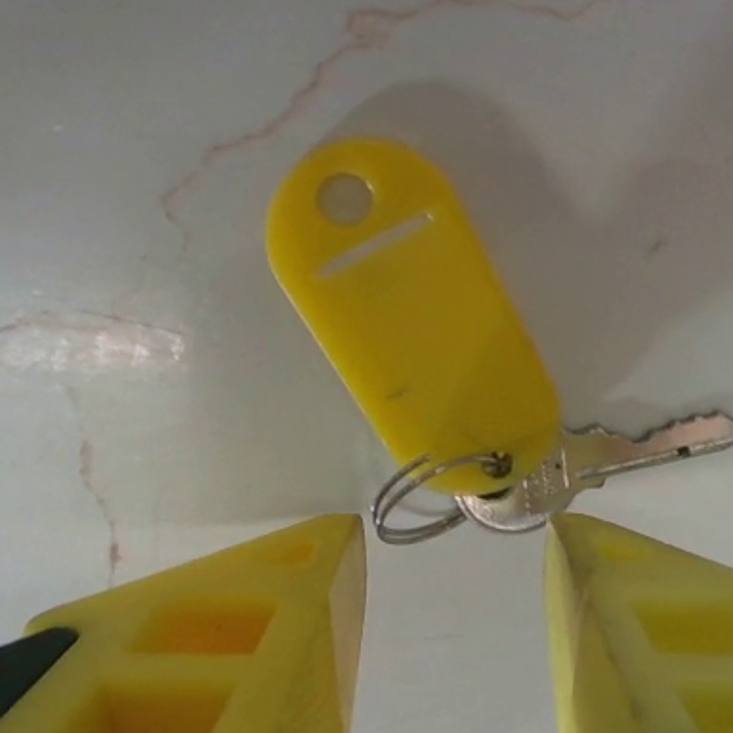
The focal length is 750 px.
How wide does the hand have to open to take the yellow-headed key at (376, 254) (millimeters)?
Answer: 21 millimeters.
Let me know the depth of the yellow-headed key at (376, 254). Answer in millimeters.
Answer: 83 millimeters.
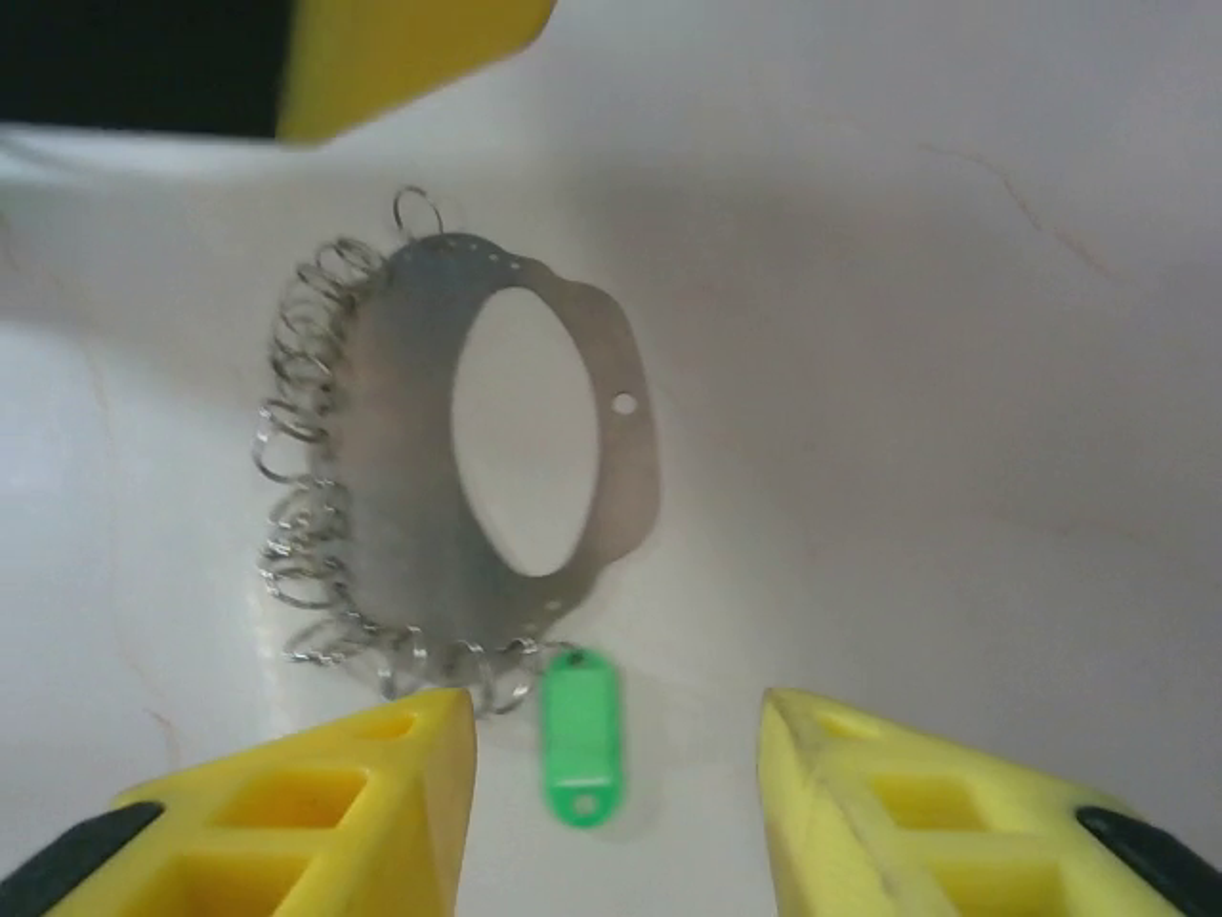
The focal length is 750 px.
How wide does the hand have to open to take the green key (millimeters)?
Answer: 22 millimeters.
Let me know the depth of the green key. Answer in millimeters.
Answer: 216 millimeters.
